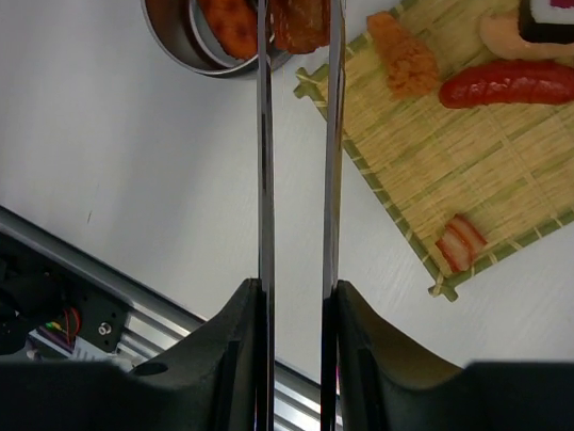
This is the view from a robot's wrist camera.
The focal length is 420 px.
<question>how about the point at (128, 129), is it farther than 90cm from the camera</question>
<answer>No</answer>
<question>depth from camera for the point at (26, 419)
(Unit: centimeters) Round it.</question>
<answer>3cm</answer>
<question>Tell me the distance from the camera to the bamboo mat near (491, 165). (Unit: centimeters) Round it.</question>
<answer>32cm</answer>
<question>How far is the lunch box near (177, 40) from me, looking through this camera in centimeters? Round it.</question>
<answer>35cm</answer>
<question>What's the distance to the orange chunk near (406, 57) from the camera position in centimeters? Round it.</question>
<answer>30cm</answer>
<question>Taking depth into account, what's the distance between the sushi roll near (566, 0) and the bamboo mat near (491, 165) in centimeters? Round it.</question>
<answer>12cm</answer>
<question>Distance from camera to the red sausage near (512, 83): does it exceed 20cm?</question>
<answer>Yes</answer>
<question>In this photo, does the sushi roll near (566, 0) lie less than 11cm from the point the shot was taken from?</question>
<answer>No</answer>
